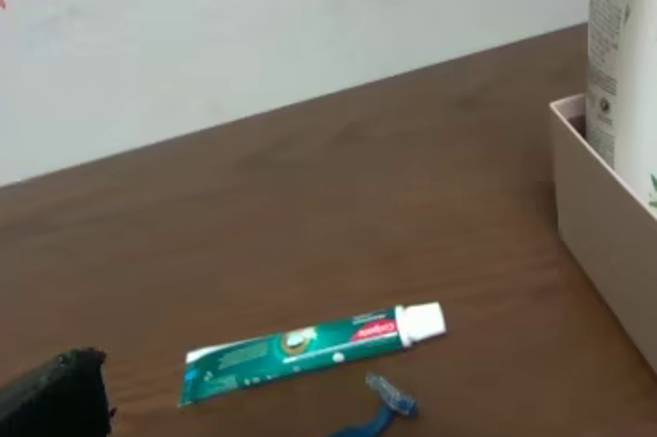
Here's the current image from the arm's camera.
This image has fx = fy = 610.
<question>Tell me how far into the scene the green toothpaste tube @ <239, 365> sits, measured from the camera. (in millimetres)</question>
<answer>320</answer>
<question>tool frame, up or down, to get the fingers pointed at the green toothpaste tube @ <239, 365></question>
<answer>down</answer>
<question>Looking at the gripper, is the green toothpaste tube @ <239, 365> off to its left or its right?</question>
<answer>left</answer>
